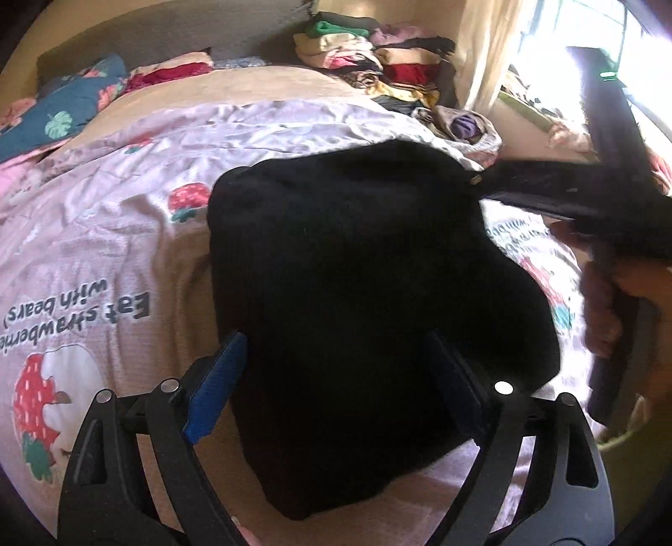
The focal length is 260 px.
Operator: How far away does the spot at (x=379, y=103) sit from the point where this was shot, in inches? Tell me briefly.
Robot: The z-distance from the camera to the spot at (x=379, y=103) is 50.5in.
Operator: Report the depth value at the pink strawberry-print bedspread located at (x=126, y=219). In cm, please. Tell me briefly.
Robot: Along the camera's viewing axis, the pink strawberry-print bedspread located at (x=126, y=219) is 21.3cm out.
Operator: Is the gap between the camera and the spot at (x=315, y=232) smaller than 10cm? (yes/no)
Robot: no
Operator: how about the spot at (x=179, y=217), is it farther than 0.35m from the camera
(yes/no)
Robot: no
